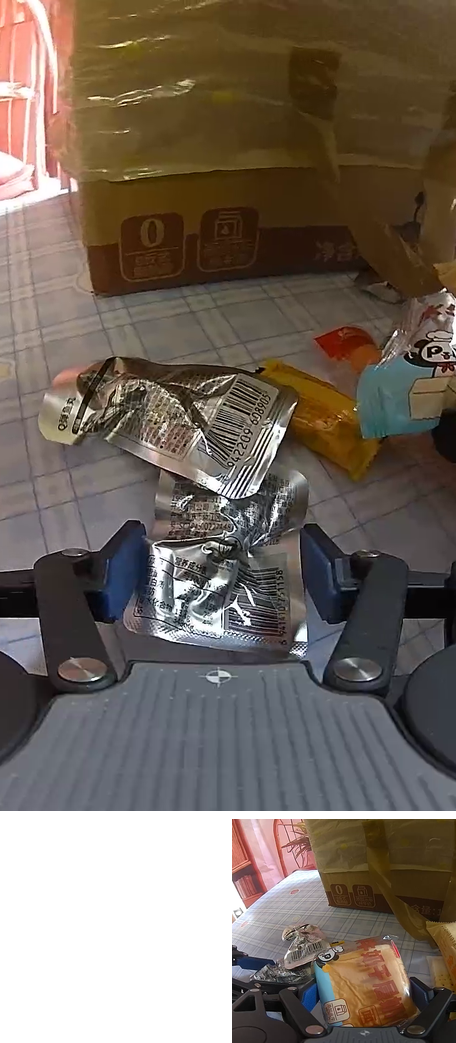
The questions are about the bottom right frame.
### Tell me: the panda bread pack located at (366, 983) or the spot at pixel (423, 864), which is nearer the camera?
The panda bread pack located at (366, 983) is nearer.

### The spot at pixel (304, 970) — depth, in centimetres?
I'd say 21.4 cm.

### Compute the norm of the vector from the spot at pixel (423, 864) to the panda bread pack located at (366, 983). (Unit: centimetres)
16.0 cm or so.

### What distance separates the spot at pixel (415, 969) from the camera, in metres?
About 0.185 m.

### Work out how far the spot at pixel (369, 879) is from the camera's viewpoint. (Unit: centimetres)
About 24.6 cm.

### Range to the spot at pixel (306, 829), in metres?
About 0.241 m.

